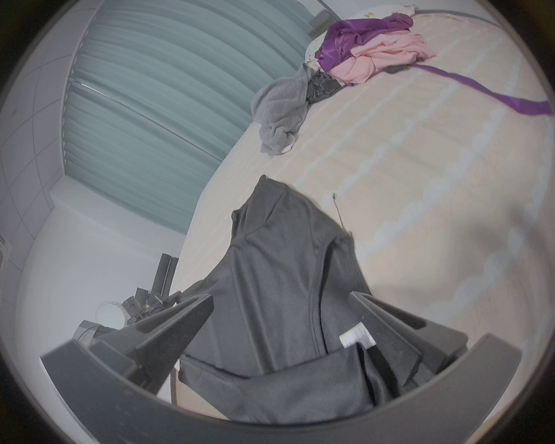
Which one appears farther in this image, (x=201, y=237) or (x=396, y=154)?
(x=201, y=237)

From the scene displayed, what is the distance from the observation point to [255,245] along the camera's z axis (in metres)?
0.249

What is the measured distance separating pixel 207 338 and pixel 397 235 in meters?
0.378

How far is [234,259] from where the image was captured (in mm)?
284

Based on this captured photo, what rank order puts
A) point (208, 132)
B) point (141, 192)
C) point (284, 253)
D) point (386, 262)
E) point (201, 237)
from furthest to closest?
point (141, 192)
point (208, 132)
point (201, 237)
point (284, 253)
point (386, 262)

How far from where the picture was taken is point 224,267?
30.7 centimetres

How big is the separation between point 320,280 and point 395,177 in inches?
5.01

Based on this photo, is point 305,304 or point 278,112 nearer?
point 305,304

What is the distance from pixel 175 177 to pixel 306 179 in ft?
6.461

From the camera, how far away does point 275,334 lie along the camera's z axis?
0.149m

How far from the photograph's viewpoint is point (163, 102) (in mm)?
965

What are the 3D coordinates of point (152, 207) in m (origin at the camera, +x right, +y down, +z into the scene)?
(-1.897, -0.220, 1.871)

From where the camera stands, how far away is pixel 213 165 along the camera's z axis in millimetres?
1581

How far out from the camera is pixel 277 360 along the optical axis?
0.128 metres

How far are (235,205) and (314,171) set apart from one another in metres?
0.276

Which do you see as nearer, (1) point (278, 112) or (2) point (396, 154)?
(2) point (396, 154)

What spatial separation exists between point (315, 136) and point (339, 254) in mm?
236

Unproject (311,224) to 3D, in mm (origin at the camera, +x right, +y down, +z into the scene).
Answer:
(40, 3, 172)

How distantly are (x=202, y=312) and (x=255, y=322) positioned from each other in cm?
13.0

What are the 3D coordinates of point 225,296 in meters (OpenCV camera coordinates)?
(-0.099, 0.144, 0.263)

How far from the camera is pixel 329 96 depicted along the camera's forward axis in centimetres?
28.8

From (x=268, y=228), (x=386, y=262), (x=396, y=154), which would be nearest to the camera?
(x=386, y=262)

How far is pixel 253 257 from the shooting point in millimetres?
241
